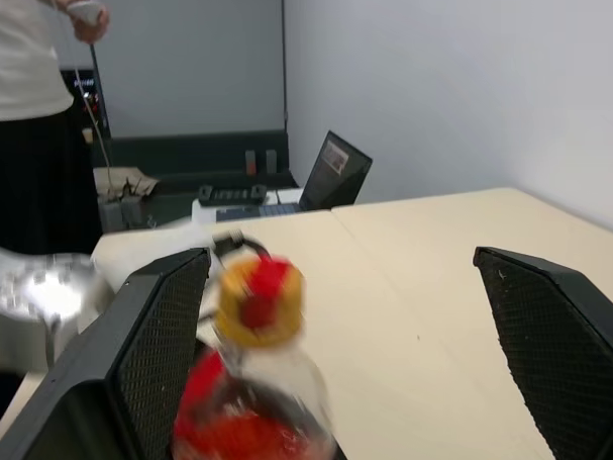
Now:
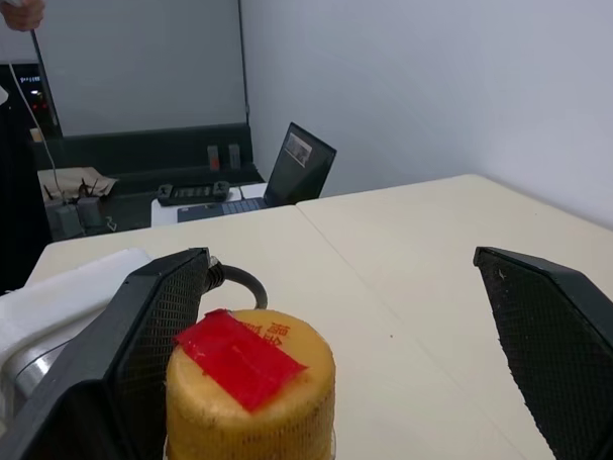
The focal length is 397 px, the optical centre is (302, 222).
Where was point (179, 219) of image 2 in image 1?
[217, 220]
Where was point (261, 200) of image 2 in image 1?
[296, 205]
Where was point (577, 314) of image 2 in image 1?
on the gripper
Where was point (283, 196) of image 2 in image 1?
[318, 202]
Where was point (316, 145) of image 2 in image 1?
[353, 153]
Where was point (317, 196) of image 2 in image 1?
[352, 203]
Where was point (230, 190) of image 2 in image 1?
[267, 194]
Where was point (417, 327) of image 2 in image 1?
[442, 330]
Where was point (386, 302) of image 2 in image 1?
[413, 306]
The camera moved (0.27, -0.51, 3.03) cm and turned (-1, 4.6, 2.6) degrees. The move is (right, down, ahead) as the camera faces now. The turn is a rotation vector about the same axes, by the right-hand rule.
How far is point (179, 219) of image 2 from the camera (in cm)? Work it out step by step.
Same point in image 1: (217, 220)
Lens distortion: small
With the camera's turn undone = (217, 220) rotated by (1, -4.6, -2.6) degrees = (183, 218)
Parallax in x = 183 − 179 = 4 px, too small to triangulate
Depth by eye ≈ 97.4 cm
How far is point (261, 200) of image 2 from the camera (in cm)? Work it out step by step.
Same point in image 1: (296, 205)
Lens distortion: small
With the camera's turn undone = (296, 205) rotated by (1, -4.6, -2.6) degrees = (263, 199)
Parallax in x = 263 − 261 = 2 px, too small to triangulate
Depth by eye ≈ 108.4 cm
